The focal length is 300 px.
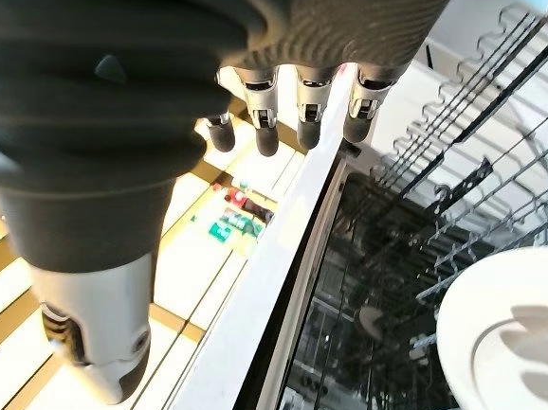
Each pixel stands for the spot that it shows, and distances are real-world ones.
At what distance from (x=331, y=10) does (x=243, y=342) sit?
23.5 centimetres

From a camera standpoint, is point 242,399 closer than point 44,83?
No

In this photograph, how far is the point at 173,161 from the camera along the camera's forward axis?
6.2 centimetres

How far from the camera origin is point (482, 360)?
0.221 meters

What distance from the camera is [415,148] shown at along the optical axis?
55.3cm

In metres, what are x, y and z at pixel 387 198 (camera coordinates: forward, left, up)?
(0.648, -0.243, 0.013)

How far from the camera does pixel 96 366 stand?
0.075m

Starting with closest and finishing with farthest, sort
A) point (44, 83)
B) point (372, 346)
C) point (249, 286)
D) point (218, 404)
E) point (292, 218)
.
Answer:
1. point (44, 83)
2. point (218, 404)
3. point (249, 286)
4. point (292, 218)
5. point (372, 346)

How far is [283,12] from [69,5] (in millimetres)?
43

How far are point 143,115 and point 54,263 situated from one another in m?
0.036

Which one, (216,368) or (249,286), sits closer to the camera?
(216,368)

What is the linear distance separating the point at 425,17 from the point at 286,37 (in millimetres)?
35

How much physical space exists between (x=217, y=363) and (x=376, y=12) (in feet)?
0.769

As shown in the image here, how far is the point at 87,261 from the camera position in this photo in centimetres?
6.2

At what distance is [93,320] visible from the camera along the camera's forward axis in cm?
6.9

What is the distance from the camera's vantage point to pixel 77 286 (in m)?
0.064

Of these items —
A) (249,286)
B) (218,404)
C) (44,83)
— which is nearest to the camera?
(44,83)

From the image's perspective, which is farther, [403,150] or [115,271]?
[403,150]

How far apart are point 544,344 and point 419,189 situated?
44.3cm

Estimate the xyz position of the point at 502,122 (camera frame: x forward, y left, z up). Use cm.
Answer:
(47.5, -35.2, 12.6)

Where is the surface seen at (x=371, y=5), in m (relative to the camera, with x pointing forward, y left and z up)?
(0.071, -0.022, 0.045)

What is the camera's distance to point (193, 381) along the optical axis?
0.209 m

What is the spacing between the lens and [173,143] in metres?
0.061
